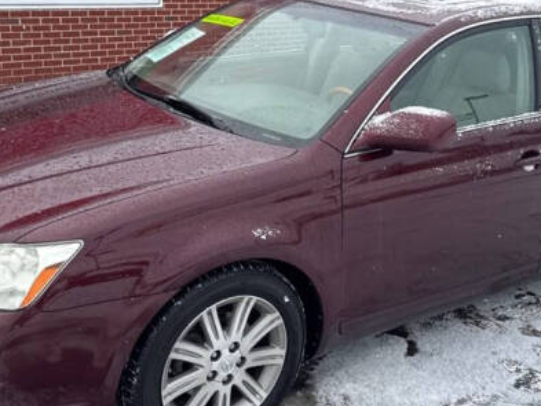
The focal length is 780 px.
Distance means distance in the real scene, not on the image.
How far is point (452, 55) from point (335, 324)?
1196 mm

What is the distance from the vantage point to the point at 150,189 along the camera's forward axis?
8.01 ft

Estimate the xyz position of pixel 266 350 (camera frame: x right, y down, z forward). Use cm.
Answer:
(-1, 50, 272)

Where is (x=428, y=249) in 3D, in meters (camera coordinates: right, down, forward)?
(0.62, 0.18, 3.07)

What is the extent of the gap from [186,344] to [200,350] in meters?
0.06

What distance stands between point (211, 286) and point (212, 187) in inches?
12.2

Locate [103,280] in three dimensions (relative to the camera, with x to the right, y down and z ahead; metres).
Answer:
(-0.48, 0.22, 2.30)

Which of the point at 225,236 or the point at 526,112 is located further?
the point at 526,112

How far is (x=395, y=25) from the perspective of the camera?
3221mm

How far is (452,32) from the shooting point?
3160mm

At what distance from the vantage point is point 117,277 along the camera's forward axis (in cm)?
232

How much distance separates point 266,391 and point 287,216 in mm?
620

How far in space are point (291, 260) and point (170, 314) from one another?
0.46 metres

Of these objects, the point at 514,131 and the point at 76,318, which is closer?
the point at 76,318

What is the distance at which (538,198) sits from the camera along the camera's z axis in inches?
133

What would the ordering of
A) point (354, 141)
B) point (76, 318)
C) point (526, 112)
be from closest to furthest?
point (76, 318) → point (354, 141) → point (526, 112)

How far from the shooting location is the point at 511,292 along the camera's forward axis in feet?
13.3

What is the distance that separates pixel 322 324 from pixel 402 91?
930 millimetres

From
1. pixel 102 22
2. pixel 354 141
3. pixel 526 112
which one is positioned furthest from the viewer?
pixel 102 22

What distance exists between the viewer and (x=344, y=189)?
2.77 meters

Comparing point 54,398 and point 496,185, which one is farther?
point 496,185

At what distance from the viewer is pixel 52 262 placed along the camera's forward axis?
2.25m

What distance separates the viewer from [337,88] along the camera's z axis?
3017mm
